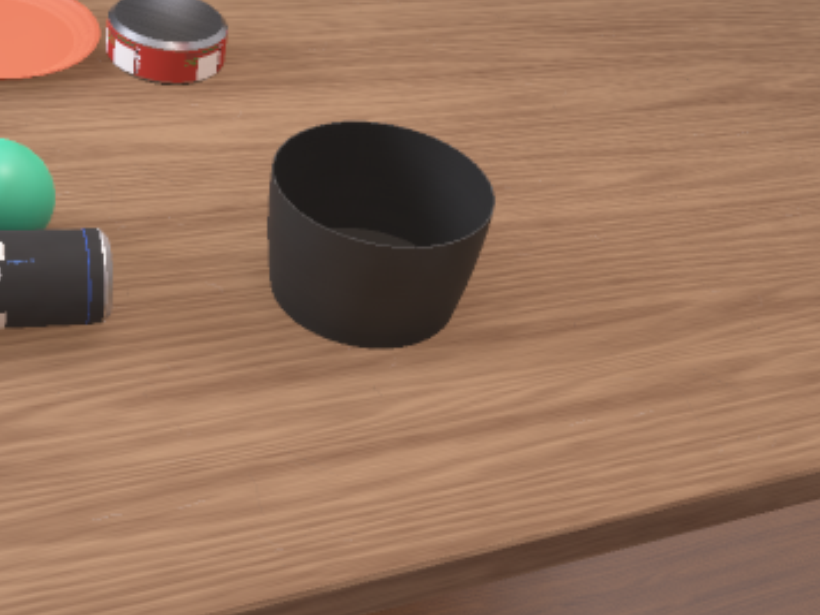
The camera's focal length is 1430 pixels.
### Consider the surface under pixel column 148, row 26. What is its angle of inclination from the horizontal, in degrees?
2

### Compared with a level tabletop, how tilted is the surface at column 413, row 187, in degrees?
84

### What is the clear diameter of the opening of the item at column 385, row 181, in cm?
12.9

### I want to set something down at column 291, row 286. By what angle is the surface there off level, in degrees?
81

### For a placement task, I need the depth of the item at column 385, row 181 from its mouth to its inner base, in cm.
7.5

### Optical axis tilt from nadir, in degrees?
53

